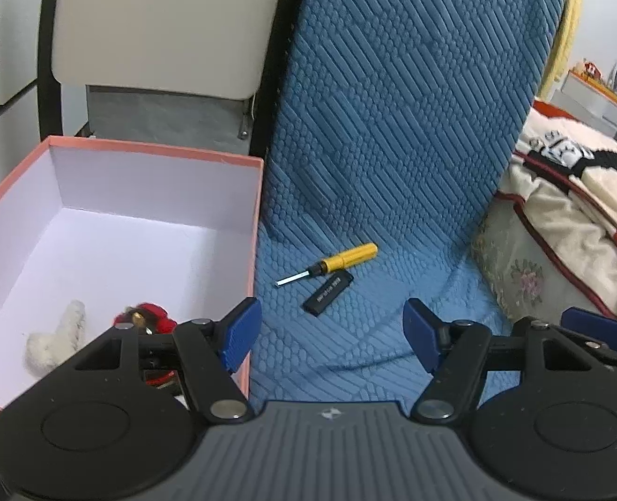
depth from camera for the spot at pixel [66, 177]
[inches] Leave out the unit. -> 15.9
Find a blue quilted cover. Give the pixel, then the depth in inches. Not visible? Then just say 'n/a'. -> [403, 116], 17.0 in
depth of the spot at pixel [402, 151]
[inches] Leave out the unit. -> 18.2
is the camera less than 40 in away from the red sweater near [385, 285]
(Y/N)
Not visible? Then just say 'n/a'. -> n/a
